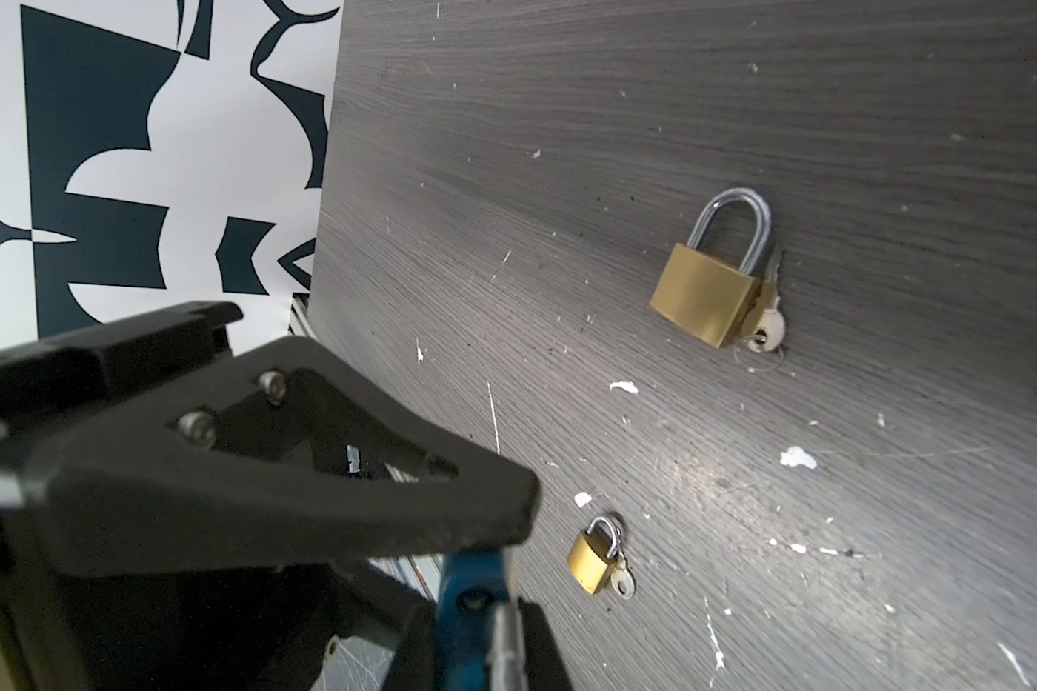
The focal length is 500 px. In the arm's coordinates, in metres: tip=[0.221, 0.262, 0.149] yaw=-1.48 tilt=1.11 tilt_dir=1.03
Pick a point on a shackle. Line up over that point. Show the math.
Shackle: pixel (508, 671)
Going straight down, the gripper lands at: (813, 526)
Gap right in the picture ≈ 0.024 m (measured in the arm's xy plane; from this camera angle, the point appears left of the landing spot)
Gap up in the picture ≈ 0.005 m (measured in the arm's xy plane; from this camera angle, the point appears below the landing spot)
Picture right, in the arm's axes = (cos(yaw), sin(yaw)) = (cos(-1.48), sin(-1.48)) = (0.091, -0.996)
Picture up, in the arm's axes = (-sin(yaw), cos(yaw)) = (0.996, 0.091)
Move = gap right × picture right + gap up × picture up = 0.024 × (0.091, -0.996) + 0.005 × (0.996, 0.091) = (0.007, -0.023) m
New position = tip + move = (0.221, 0.262) + (0.007, -0.023) = (0.228, 0.239) m
Distance to move = √(0.007² + (-0.023)²) = 0.024 m
Lined up before the move (within 0.02 m)? 0.024 ≥ 0.02, so no
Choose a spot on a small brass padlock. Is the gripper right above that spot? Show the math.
Small brass padlock: pixel (593, 563)
Going straight down, the gripper lands at: (813, 526)
Gap right in the picture ≈ -0.091 m
Gap up in the picture ≈ -0.034 m
Picture right, in the arm's axes = (cos(yaw), sin(yaw)) = (cos(-1.48), sin(-1.48)) = (0.091, -0.996)
Picture up, in the arm's axes = (-sin(yaw), cos(yaw)) = (0.996, 0.091)
Move = gap right × picture right + gap up × picture up = -0.091 × (0.091, -0.996) + (-0.034) × (0.996, 0.091) = (-0.042, 0.088) m
New position = tip + move = (0.221, 0.262) + (-0.042, 0.088) = (0.179, 0.350) m
Distance to move = √((-0.042)² + 0.088²) = 0.098 m
Lined up (within 0.02 m)? 0.098 ≥ 0.02, so no
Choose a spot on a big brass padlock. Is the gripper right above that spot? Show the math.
Big brass padlock: pixel (708, 297)
Going straight down, the gripper lands at: (813, 526)
Gap right in the picture ≈ -0.026 m
Gap up in the picture ≈ 0.075 m
Picture right, in the arm's axes = (cos(yaw), sin(yaw)) = (cos(-1.48), sin(-1.48)) = (0.091, -0.996)
Picture up, in the arm's axes = (-sin(yaw), cos(yaw)) = (0.996, 0.091)
Move = gap right × picture right + gap up × picture up = -0.026 × (0.091, -0.996) + 0.075 × (0.996, 0.091) = (0.072, 0.033) m
New position = tip + move = (0.221, 0.262) + (0.072, 0.033) = (0.293, 0.295) m
Distance to move = √(0.072² + 0.033²) = 0.079 m
Lined up (within 0.02 m)? 0.079 ≥ 0.02, so no
